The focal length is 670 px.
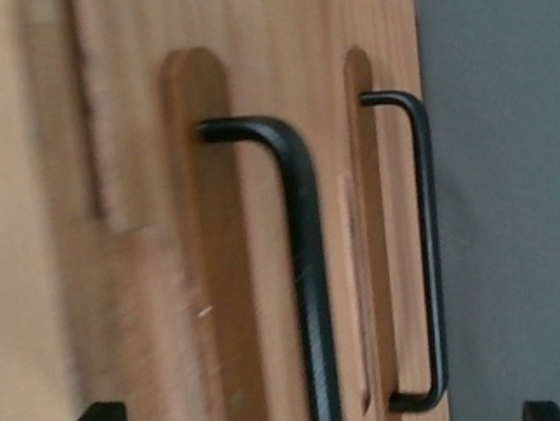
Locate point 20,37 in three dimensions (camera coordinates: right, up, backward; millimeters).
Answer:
(-57, 38, -153)

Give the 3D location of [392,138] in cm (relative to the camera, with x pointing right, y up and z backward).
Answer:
(6.3, 4.0, -36.8)

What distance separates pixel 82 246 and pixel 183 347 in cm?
4.6

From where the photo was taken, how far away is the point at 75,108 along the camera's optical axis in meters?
0.166

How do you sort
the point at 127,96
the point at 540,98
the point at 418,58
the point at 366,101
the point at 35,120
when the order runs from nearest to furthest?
1. the point at 35,120
2. the point at 127,96
3. the point at 366,101
4. the point at 540,98
5. the point at 418,58

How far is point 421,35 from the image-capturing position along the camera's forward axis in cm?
44.4

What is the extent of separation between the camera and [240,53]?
9.05 inches

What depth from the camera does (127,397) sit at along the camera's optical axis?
17.8cm

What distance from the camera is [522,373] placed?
45.8cm

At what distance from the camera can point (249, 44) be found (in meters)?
0.237

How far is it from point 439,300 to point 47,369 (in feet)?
0.751

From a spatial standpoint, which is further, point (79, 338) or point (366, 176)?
point (366, 176)

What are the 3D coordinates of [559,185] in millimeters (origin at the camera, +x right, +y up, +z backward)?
(183, 16, -421)

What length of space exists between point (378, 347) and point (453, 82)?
0.196 m

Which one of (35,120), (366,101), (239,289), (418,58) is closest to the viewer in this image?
(35,120)

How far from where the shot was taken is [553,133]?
0.416m

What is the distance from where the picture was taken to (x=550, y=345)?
44.4 centimetres

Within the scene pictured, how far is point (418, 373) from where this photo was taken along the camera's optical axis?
378mm

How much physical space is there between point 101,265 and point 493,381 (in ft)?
1.222

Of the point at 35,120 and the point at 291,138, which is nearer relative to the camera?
the point at 35,120

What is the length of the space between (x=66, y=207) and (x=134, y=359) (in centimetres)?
4.4

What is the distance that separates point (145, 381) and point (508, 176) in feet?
1.055

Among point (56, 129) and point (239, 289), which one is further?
point (239, 289)
